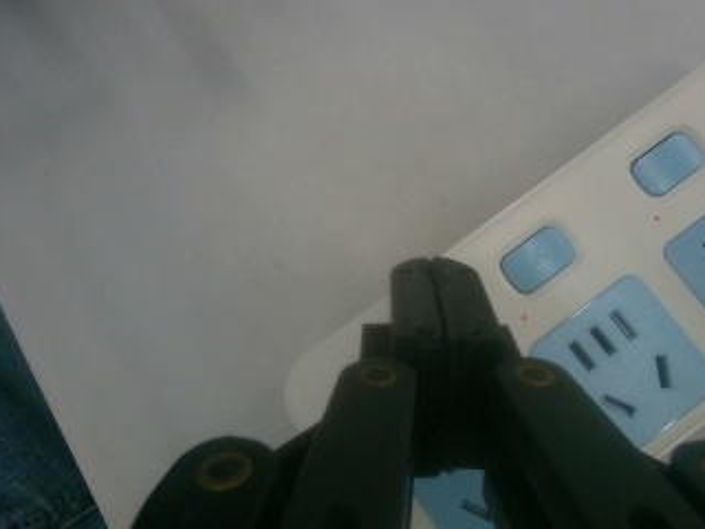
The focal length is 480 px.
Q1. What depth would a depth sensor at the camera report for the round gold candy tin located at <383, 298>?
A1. No round gold candy tin visible.

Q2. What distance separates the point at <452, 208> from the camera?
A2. 15.4 cm.

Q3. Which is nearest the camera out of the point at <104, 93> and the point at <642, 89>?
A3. The point at <642, 89>.

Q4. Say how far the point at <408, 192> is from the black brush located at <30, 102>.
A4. Not in this picture.

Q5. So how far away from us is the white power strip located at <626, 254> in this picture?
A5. 11.6 cm.

